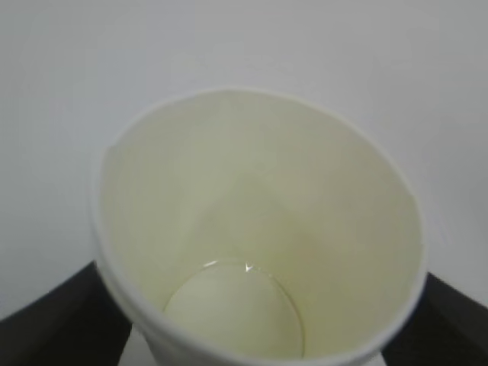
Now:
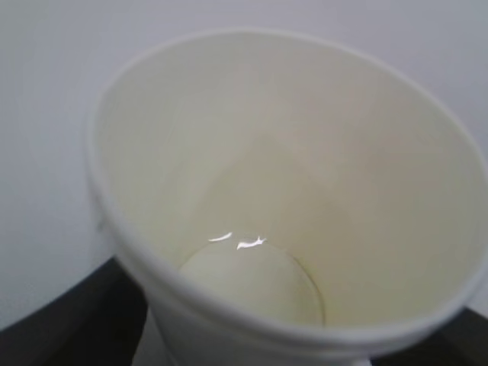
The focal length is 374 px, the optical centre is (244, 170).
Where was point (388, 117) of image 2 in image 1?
[347, 168]
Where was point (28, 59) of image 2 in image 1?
[31, 94]
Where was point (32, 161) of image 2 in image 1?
[37, 193]
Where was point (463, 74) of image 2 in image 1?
[437, 102]
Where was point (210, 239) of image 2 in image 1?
[202, 265]
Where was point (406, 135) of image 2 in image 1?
[362, 184]
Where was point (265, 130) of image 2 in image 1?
[248, 174]
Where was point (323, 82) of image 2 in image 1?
[295, 137]
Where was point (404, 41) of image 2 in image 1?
[383, 71]
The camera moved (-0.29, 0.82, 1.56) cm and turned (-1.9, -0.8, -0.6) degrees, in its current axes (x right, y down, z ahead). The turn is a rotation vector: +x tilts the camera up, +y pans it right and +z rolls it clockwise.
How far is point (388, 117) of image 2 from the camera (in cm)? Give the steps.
Match in image 1: (347, 168)
Lens distortion: small
With the camera's turn undone = (347, 168) rotated by (1.9, 0.8, 0.6) degrees = (353, 157)
Parallax in y = 157 - 117 = 40 px
Pixels from centre = 157 - 170 = -13 px
Depth = (focal length · move down - pixels from centre · move ahead) / parallax = (374 · 0.82 - (-13) · 1.56) / 40 = (306.68 - (-20.28)) / 40 = 326.96 / 40 = 8.2 cm
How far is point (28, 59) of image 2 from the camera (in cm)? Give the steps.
Match in image 1: (31, 94)
Lens distortion: small
With the camera's turn undone = (31, 94) rotated by (1.9, 0.8, 0.6) degrees = (37, 79)
Parallax in y = 79 - 59 = 20 px
Pixels from centre = 79 - 170 = -91 px
Depth = (focal length · move down - pixels from centre · move ahead) / parallax = (374 · 0.82 - (-91) · 1.56) / 20 = (306.68 - (-141.96)) / 20 = 448.64 / 20 = 22.4 cm
